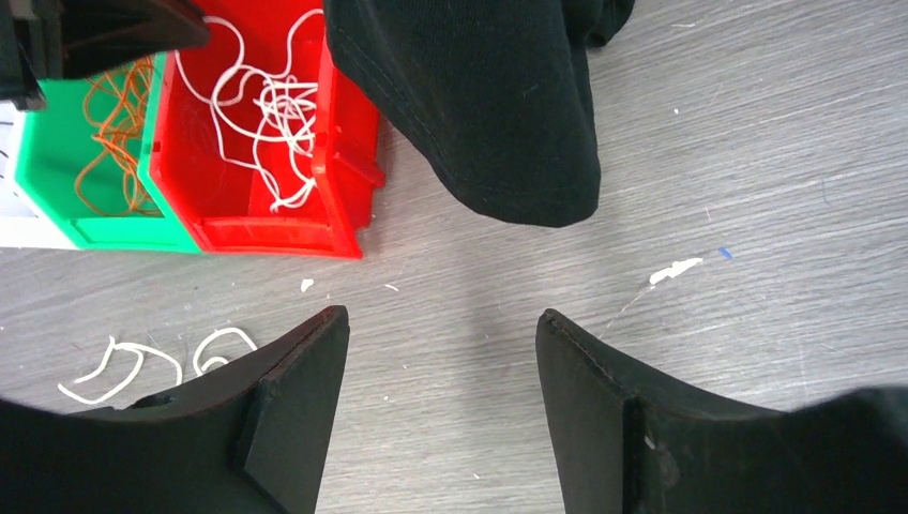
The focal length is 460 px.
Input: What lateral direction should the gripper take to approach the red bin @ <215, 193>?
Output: Left
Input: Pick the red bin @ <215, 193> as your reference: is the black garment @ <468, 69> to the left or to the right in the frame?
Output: Right
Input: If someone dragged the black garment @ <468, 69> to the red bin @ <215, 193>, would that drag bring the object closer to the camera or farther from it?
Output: Farther
